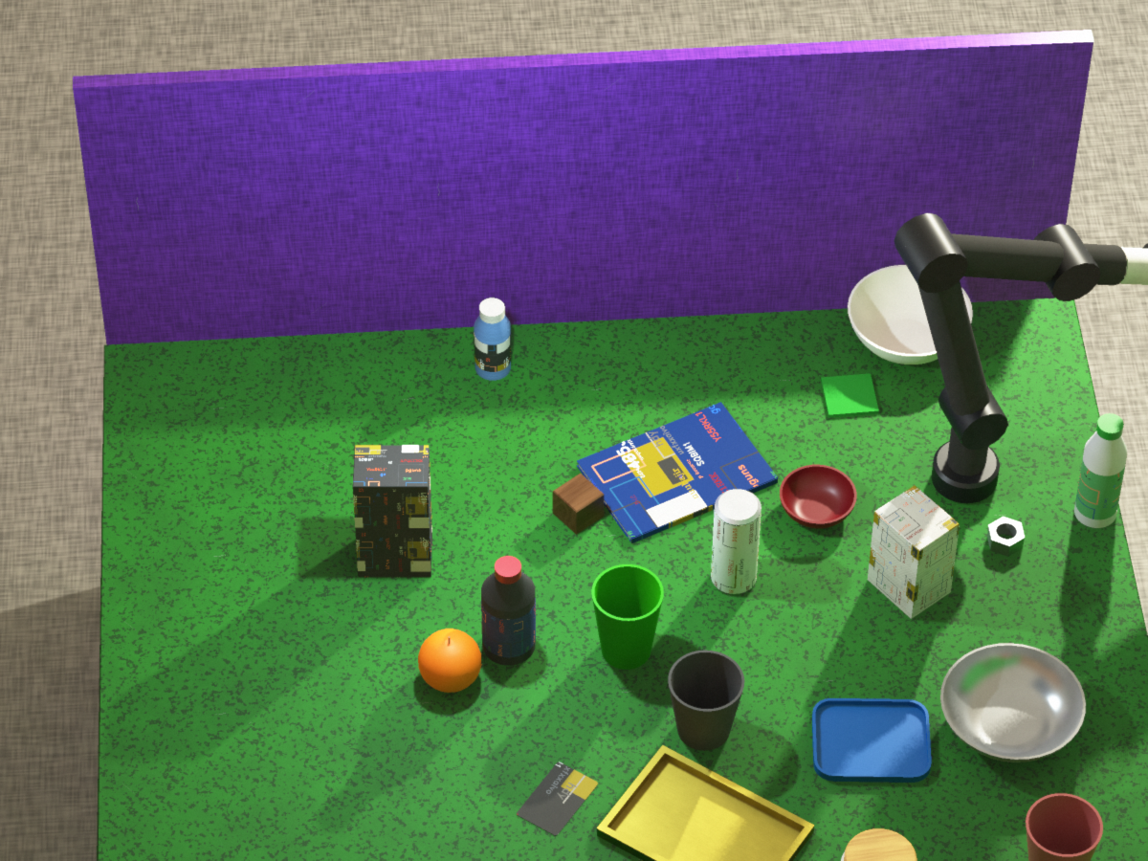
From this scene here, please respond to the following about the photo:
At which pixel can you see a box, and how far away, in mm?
(913, 551), 4214 mm

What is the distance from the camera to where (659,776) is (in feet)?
13.600

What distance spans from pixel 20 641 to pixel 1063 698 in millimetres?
1565

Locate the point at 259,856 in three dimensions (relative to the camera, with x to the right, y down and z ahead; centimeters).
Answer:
(-34.3, 46.6, 407.5)

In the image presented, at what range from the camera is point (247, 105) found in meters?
4.456

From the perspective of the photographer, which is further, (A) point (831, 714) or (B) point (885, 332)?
(B) point (885, 332)

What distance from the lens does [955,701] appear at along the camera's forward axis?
4.196m

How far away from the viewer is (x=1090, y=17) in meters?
5.895

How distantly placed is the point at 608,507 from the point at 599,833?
469 millimetres

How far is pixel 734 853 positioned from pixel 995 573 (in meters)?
0.507

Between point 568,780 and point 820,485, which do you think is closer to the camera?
point 568,780

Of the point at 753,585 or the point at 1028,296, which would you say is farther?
the point at 1028,296

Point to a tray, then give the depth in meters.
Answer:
[699,817], 4.109 meters

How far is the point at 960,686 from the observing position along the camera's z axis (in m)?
4.208

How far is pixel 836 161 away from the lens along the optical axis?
459.9 cm

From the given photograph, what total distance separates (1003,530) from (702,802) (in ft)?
1.737

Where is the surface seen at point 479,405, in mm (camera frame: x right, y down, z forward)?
(-114, -31, 4508)

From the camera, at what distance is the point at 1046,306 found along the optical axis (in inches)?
181.91

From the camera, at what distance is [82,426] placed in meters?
5.322
